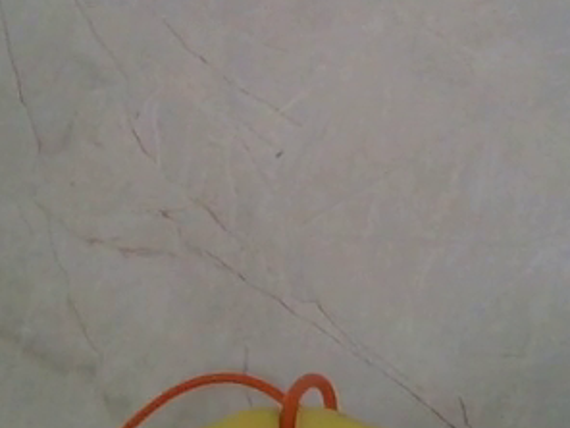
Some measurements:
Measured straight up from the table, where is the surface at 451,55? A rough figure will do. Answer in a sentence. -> Relative to the table, the height of the surface at 451,55 is 0 in.
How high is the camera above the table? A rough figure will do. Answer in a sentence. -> The lens's height over the table is 6 in.
